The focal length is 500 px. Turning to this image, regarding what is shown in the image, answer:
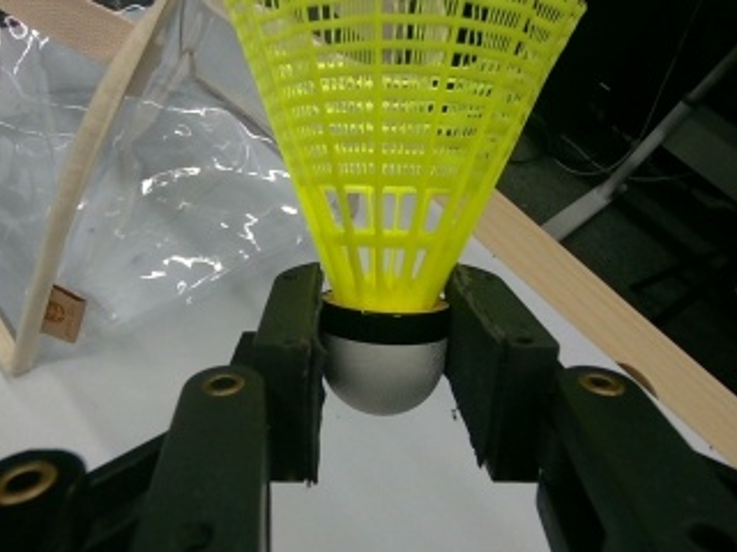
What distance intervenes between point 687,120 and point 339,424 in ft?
4.786

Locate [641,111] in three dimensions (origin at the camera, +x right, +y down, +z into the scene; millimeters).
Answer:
(880, -533, 1658)

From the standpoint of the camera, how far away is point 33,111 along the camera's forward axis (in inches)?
13.53

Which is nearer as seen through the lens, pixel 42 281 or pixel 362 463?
pixel 42 281

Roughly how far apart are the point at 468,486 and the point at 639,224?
1.586m

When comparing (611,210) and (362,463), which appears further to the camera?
(611,210)

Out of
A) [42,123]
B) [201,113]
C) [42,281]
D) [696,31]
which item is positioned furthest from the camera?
[696,31]

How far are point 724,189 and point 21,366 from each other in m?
1.622

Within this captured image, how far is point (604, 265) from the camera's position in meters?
1.468

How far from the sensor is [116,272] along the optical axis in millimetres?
304

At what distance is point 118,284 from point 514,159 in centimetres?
154.5

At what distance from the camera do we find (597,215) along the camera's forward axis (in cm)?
159.9

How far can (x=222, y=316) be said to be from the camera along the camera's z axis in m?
0.308

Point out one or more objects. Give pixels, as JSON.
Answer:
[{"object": "yellow plastic shuttlecock", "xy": [397, 148]}]

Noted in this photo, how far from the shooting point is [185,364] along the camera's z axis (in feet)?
0.930

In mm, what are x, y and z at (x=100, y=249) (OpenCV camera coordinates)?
(-171, -17, 310)

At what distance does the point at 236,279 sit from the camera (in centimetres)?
32.7

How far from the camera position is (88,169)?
21.2 cm
